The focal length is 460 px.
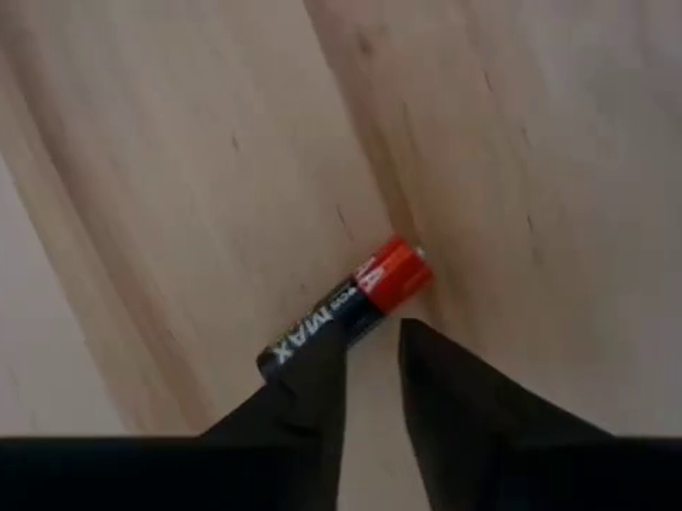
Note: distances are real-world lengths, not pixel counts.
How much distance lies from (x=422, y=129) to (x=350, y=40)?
0.092 feet

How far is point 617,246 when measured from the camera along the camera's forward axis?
0.376 feet

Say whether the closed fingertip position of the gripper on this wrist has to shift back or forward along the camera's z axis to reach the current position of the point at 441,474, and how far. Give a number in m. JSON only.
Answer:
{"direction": "back", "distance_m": 0.033}

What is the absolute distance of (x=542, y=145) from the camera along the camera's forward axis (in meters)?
0.113

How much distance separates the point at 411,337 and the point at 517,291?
40 mm

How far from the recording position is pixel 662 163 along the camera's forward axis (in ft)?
0.365

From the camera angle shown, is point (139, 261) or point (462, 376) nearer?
point (462, 376)

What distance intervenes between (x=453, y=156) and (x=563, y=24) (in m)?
0.039

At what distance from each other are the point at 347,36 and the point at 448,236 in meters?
0.055

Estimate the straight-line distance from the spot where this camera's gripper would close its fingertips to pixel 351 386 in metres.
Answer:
0.022

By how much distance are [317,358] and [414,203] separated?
0.053 m

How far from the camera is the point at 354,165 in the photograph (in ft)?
0.382

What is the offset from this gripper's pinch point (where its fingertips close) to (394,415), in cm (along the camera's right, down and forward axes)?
(0.8, 2.3, 1.5)

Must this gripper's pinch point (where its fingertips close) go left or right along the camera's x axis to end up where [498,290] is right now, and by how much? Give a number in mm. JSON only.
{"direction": "right", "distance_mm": 33}

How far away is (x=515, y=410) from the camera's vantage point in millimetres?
63

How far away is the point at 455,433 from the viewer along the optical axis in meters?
0.071

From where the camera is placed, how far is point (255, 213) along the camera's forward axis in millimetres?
120

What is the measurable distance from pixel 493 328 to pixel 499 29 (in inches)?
2.88

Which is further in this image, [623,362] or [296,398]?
[623,362]

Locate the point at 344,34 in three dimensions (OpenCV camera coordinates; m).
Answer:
(0.001, -0.054, 0.112)

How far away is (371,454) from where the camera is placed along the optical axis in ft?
0.417

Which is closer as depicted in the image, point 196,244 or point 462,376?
point 462,376

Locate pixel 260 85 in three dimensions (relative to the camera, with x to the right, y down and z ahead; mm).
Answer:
(-20, -43, 116)

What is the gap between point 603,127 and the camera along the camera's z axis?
0.111m

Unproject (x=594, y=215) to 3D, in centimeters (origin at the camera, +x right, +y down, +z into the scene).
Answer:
(6.2, -1.0, 11.4)
